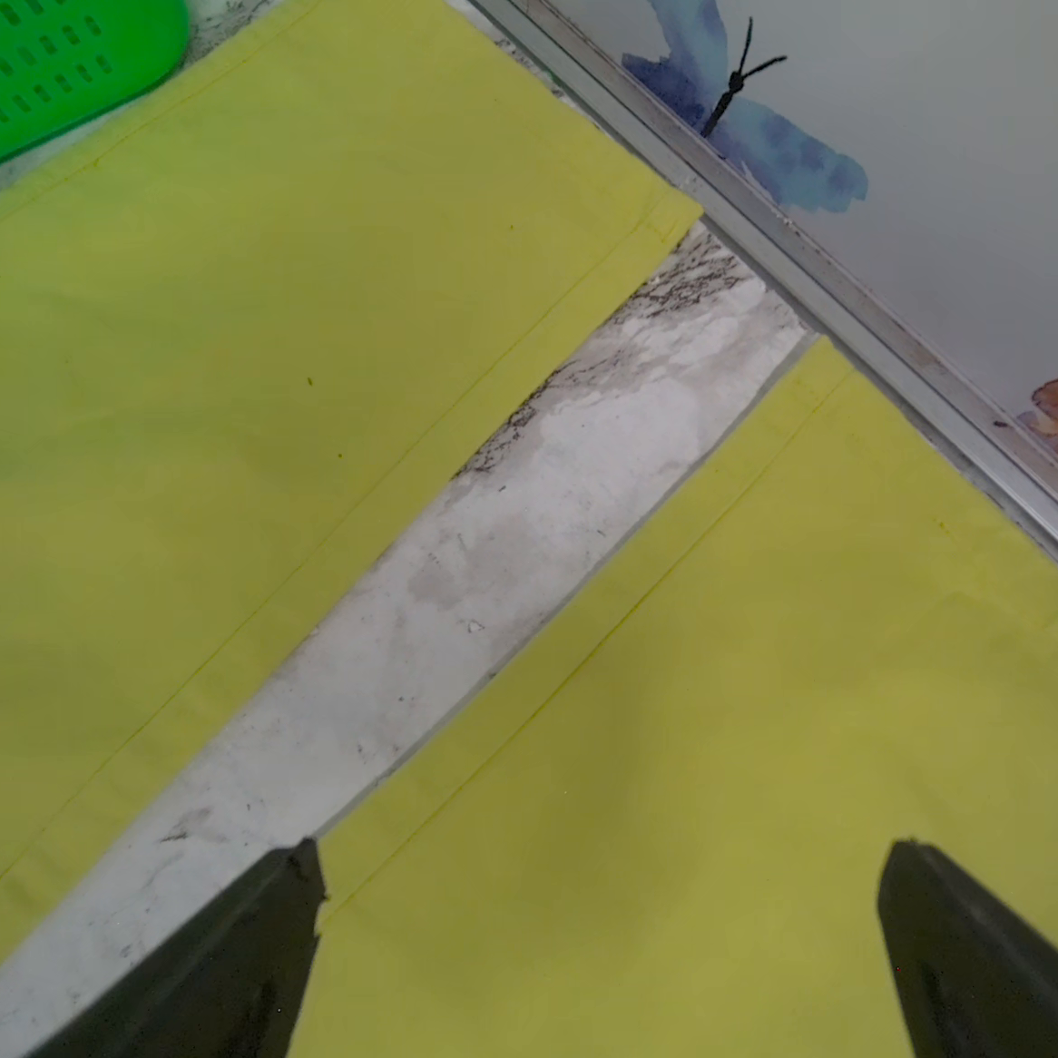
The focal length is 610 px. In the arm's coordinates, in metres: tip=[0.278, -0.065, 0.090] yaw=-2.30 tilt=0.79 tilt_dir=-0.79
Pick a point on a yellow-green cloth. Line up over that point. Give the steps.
Yellow-green cloth: at (830, 674)
Where the gripper would land: (567, 831)
Error right in the picture: about 0.080 m
Error up in the picture: about 0.042 m
Picture right, in the arm's axes = (cos(yaw), sin(yaw)) = (cos(-2.30), sin(-2.30)) = (-0.666, -0.746)
Picture up, in the arm's axes = (-sin(yaw), cos(yaw)) = (0.746, -0.666)
Move = error right * picture right + error up * picture up = 0.080 * (-0.666, -0.746) + 0.042 * (0.746, -0.666) = (-0.022, -0.088) m
New position = tip + move = (0.278, -0.065) + (-0.022, -0.088) = (0.256, -0.153) m
Length of the move = sqrt((-0.022)^2 + (-0.088)^2) = 0.091 m
Lined up to begin with (within 0.02 m)? 0.091 >= 0.02, so no
